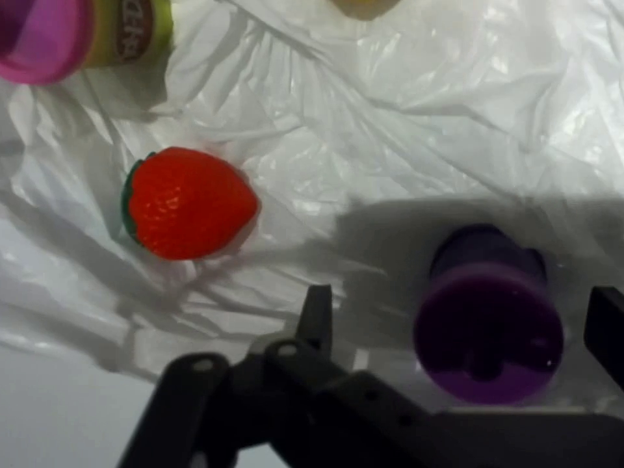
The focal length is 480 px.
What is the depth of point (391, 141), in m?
0.177
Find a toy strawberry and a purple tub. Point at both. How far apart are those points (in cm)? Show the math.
Toy strawberry: at (190, 205), depth: about 17.1 cm
Purple tub: at (489, 331), depth: about 14.4 cm
Gap across the image: about 10.8 cm
Depth gap = 17.1 - 14.4 = 2.7 cm
Straight-line distance = sqrt(gap across the image^2 + depth gap^2) = sqrt(10.8^2 + 2.7^2) = 11.1 cm
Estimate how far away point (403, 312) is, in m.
0.200
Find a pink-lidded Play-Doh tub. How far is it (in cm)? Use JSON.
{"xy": [34, 38], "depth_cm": 14.8}
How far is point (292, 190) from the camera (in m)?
0.195
